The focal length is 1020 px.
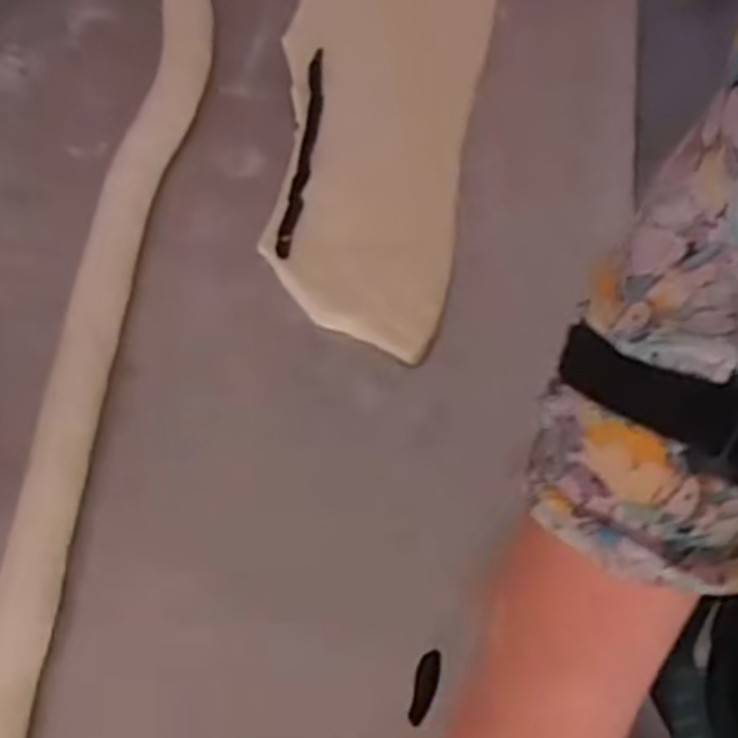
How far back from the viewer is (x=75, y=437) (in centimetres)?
47.2

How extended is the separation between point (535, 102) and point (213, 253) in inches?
8.05

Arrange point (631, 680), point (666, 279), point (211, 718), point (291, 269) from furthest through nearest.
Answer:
1. point (291, 269)
2. point (211, 718)
3. point (631, 680)
4. point (666, 279)

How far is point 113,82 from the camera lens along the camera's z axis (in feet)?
2.07

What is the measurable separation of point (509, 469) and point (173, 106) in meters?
0.30

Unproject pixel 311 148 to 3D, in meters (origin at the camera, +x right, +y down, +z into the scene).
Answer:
(-0.031, -0.122, 0.569)

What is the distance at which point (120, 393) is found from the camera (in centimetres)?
49.4

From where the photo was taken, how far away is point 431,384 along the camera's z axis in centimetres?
48.3

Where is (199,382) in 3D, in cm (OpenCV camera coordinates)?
(-8.0, 0.7, 49.1)

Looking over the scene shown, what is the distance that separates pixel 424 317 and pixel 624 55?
239mm

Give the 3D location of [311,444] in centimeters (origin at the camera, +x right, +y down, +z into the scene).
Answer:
(-2.6, 3.4, 46.5)

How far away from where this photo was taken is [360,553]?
1.424ft

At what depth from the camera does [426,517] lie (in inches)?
17.35

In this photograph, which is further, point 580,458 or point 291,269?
point 291,269

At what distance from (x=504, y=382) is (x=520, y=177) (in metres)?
0.14

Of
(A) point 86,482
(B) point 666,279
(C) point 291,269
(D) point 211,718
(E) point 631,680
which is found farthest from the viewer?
(C) point 291,269

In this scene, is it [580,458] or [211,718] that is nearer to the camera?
[580,458]

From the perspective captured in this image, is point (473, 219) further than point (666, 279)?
Yes

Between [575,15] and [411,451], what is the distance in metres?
0.32

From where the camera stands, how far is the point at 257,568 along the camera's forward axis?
43.1 centimetres

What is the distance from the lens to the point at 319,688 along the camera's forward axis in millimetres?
418

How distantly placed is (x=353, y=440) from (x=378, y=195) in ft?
0.50

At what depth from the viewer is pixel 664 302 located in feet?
0.96
